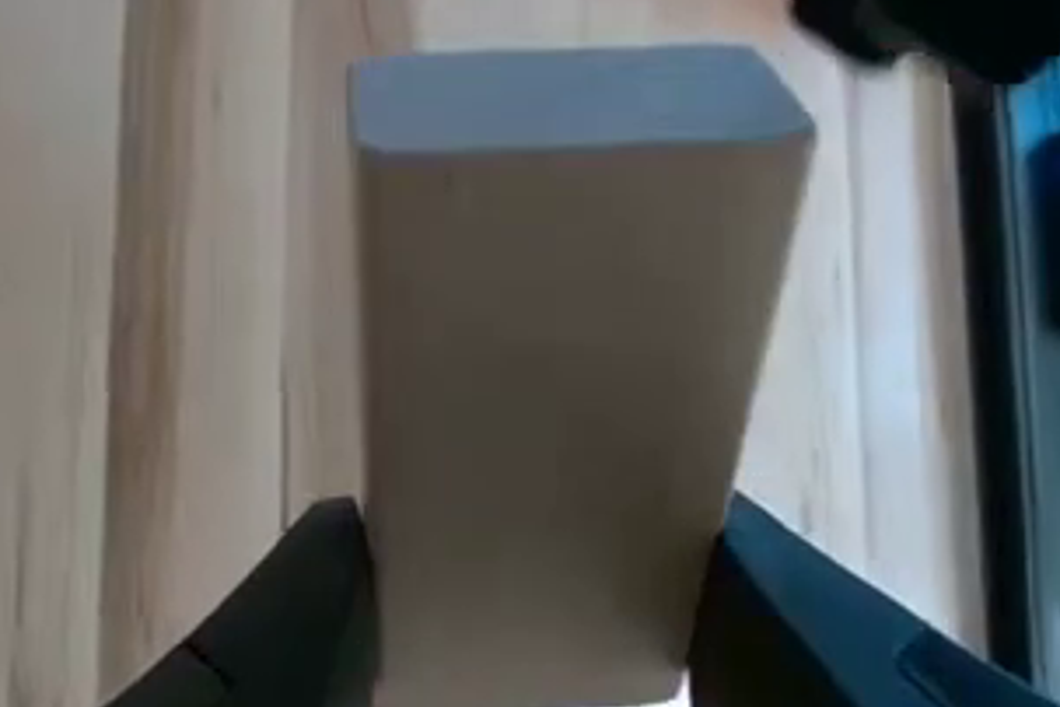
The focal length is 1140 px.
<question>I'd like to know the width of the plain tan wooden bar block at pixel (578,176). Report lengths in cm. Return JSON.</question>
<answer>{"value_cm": 3.0}</answer>
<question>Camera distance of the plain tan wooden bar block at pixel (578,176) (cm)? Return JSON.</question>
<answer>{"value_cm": 7.5}</answer>
